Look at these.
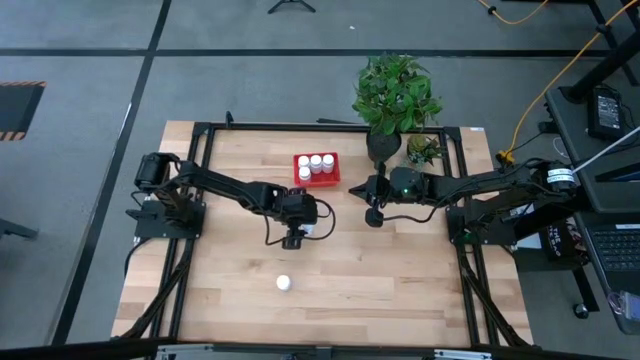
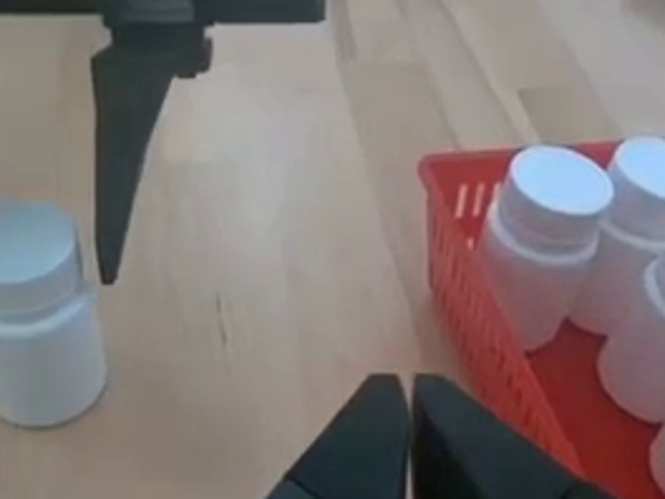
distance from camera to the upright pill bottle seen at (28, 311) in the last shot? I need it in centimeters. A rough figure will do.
23
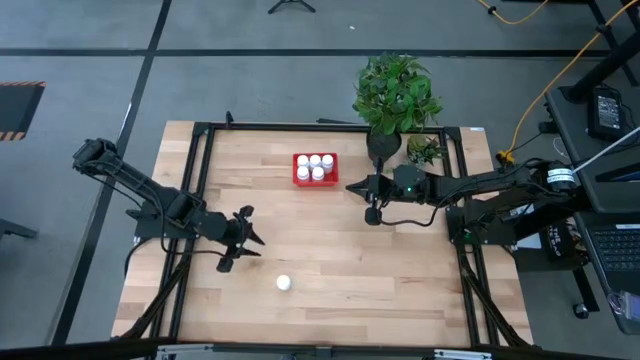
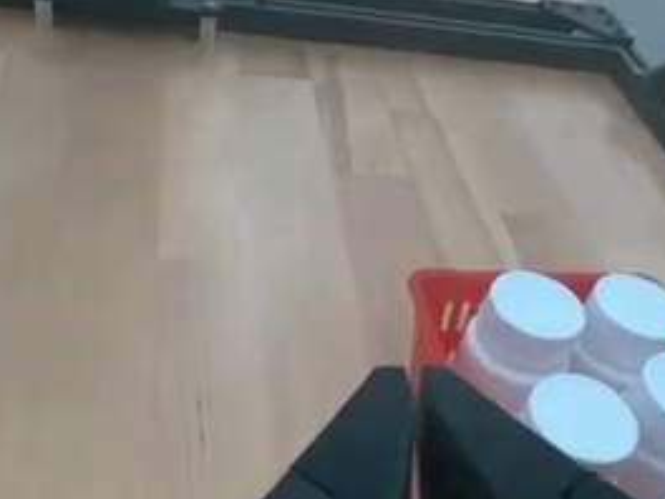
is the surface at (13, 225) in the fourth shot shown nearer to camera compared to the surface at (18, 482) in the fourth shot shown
no
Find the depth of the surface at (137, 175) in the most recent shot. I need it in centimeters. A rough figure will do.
44
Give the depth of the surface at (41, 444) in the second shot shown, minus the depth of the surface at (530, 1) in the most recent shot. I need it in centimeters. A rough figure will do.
-44
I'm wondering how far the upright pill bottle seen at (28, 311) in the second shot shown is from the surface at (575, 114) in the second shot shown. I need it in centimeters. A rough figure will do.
31
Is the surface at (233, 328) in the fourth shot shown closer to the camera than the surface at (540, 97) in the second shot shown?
yes
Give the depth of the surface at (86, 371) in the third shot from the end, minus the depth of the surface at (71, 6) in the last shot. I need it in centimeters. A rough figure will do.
-28
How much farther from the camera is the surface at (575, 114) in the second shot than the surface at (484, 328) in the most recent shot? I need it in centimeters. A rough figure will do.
14
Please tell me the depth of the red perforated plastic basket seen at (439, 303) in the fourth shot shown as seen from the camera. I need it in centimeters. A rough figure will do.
33
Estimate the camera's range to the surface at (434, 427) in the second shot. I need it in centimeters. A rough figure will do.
9
